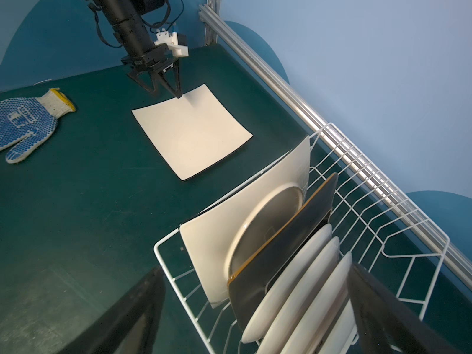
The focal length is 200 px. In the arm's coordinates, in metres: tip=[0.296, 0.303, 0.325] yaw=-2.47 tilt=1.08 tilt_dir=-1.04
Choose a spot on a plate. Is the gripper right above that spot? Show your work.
Plate: at (304, 293)
Where the gripper would land: (210, 293)
Error right in the picture ≈ 0.099 m
Error up in the picture ≈ -0.001 m
Picture right, in the arm's axes = (cos(yaw), sin(yaw)) = (cos(-2.47), sin(-2.47)) = (-0.783, -0.622)
Picture up, in the arm's axes = (-sin(yaw), cos(yaw)) = (0.622, -0.783)
Move = error right · picture right + error up · picture up = 0.099 · (-0.783, -0.622) + (-0.001) · (0.622, -0.783) = (-0.078, -0.061) m
Target = tip + move = (0.296, 0.303) + (-0.078, -0.061) = (0.218, 0.242) m
Distance to move = √((-0.078)² + (-0.061)²) = 0.099 m
Lined up (within 0.02 m)? 0.099 ≥ 0.02, so no
